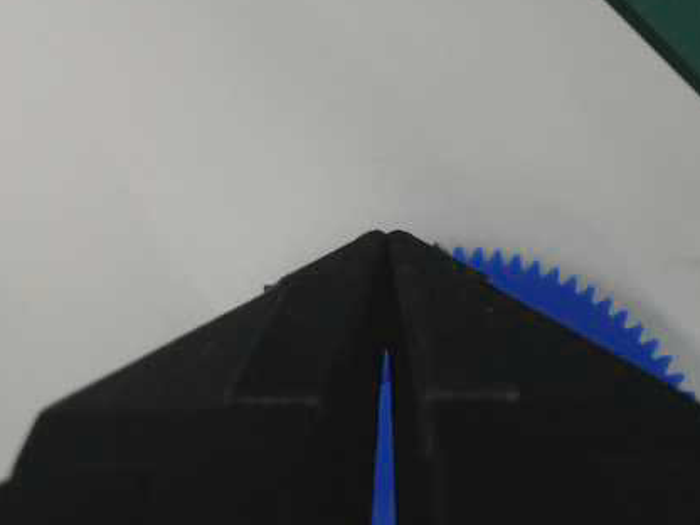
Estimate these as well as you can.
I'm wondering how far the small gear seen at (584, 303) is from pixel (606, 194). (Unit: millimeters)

33 mm

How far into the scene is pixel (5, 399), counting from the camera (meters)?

0.296 m

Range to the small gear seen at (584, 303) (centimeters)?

28.1 cm

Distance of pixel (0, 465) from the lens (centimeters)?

28.9 cm

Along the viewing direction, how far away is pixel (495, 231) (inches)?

11.6 in

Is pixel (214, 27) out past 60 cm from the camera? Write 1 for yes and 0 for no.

0

